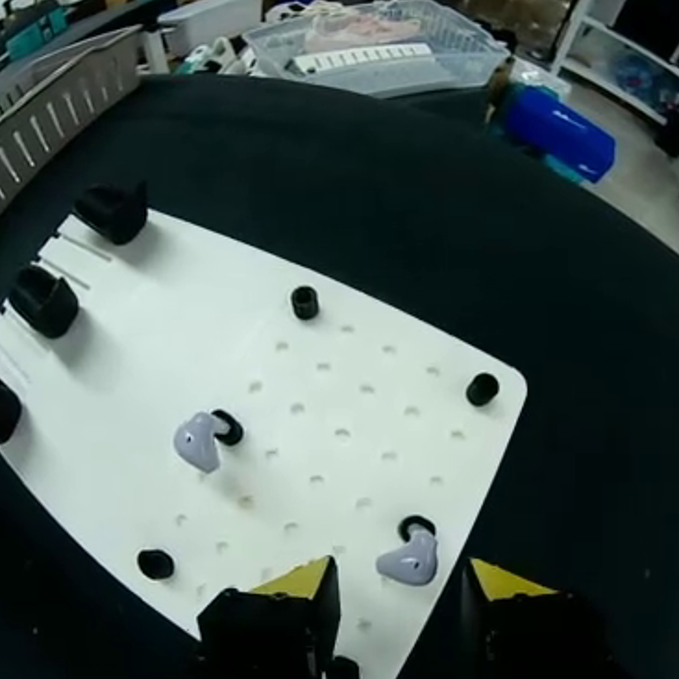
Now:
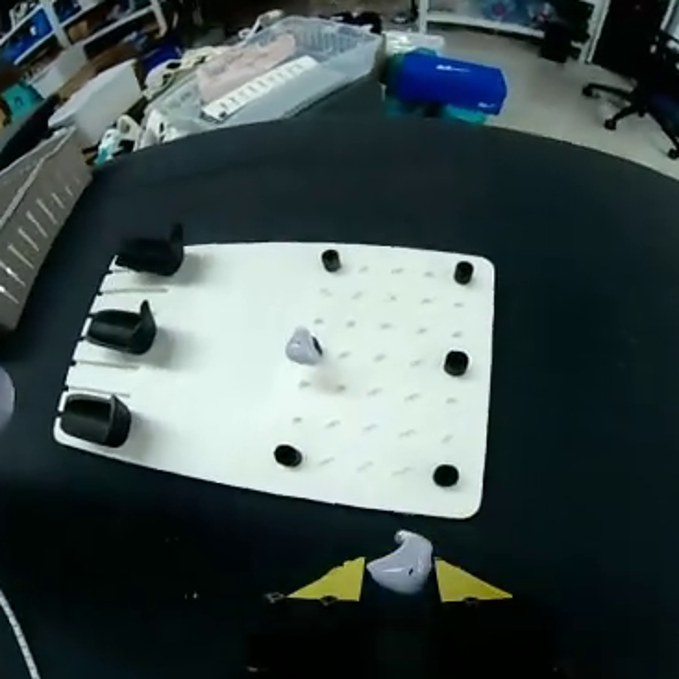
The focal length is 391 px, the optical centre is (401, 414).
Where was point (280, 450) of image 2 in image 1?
[146, 556]
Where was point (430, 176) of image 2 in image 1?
[498, 229]
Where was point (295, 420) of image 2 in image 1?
[179, 519]
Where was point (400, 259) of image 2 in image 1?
[403, 335]
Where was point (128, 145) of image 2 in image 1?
[214, 67]
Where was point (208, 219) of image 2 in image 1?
[209, 184]
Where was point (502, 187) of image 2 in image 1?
[584, 280]
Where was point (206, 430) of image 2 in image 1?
[84, 472]
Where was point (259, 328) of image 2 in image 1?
[183, 365]
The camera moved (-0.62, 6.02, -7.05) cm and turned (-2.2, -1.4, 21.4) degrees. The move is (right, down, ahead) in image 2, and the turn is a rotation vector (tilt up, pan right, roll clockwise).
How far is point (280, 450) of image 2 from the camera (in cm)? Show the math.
Same point in image 1: (146, 556)
Lens distortion: too large to triangulate
Estimated depth ~ 19.1 cm
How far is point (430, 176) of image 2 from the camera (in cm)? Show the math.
Same point in image 1: (498, 229)
Lens distortion: too large to triangulate
Estimated depth ~ 26.2 cm
